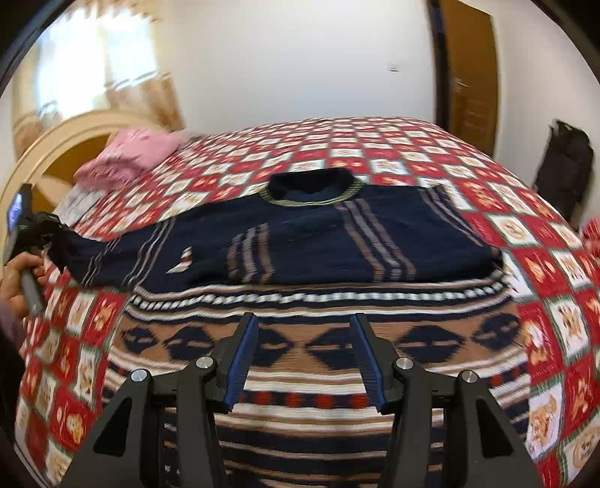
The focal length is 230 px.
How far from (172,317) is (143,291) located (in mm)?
79

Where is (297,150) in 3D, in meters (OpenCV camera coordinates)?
(-0.012, -0.325, 0.640)

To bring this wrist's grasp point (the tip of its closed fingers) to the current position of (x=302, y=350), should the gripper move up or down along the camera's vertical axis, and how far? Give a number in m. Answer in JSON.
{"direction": "down", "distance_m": 0.039}

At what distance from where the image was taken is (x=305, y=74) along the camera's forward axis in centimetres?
161.0

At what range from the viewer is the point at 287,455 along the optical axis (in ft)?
0.403

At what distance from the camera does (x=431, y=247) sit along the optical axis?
23.8cm

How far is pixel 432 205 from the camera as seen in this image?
299 millimetres

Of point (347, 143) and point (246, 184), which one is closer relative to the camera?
point (246, 184)

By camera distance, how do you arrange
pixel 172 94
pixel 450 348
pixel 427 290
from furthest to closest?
pixel 172 94, pixel 427 290, pixel 450 348

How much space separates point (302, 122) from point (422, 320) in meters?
1.299

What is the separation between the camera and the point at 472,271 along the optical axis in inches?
7.89

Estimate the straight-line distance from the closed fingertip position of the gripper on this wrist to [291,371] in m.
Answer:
0.066

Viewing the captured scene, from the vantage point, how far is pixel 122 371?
0.171 meters

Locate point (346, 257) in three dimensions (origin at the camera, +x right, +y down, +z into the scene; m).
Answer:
(0.049, -0.001, 0.250)

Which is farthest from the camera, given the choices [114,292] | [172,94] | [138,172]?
[172,94]

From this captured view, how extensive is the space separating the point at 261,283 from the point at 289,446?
0.524 ft

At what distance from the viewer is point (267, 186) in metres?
0.377

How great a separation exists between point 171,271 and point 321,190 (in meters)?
0.262

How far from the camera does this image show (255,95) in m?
1.727

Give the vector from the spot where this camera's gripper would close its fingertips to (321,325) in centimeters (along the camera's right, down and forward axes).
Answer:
(1.6, 2.2, 6.6)

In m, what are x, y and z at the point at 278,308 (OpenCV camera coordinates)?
(-0.022, 0.047, 0.214)

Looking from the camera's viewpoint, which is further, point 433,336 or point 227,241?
point 227,241

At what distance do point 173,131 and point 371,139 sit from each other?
1.690m

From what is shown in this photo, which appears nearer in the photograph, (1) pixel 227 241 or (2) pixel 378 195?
(1) pixel 227 241

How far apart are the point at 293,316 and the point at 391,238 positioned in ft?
0.486

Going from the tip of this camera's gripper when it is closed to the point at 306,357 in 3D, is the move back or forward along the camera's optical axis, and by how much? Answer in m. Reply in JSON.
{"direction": "forward", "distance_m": 0.046}

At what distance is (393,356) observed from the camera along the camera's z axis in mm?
75
